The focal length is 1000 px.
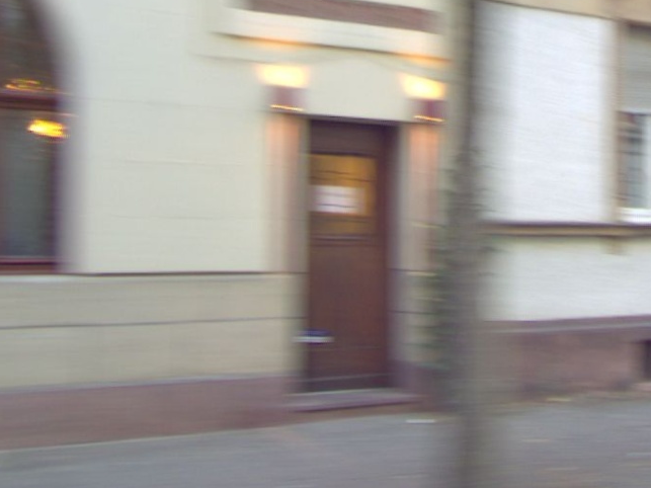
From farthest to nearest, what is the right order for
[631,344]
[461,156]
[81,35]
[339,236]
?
[631,344] > [339,236] > [81,35] > [461,156]

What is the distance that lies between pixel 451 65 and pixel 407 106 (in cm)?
409

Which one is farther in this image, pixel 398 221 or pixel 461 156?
pixel 398 221

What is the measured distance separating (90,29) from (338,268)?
105 inches

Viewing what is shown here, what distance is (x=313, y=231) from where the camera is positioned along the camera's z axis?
8.57 metres

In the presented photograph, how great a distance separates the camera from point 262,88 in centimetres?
797

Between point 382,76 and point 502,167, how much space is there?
53.1 inches

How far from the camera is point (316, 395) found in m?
8.29

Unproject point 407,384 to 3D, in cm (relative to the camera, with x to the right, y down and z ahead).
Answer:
(70, 114, 846)

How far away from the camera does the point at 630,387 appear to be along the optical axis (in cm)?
912

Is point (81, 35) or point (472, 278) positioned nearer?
point (472, 278)

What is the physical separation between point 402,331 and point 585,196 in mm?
2163

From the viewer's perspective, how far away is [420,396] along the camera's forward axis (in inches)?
331

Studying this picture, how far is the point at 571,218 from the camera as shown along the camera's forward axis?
8873 mm

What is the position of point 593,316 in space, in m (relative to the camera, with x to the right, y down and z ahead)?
(2.49, 0.66, 9.04)

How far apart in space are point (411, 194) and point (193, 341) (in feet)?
6.93

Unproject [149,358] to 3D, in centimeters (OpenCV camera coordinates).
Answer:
(-124, 80, 764)

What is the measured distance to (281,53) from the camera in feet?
26.5

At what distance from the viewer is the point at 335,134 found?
858 cm

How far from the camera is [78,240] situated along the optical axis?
751 cm

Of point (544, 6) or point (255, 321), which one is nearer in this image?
point (255, 321)

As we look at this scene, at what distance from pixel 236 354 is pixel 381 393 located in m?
1.31

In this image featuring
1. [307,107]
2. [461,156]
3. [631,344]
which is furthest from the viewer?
[631,344]
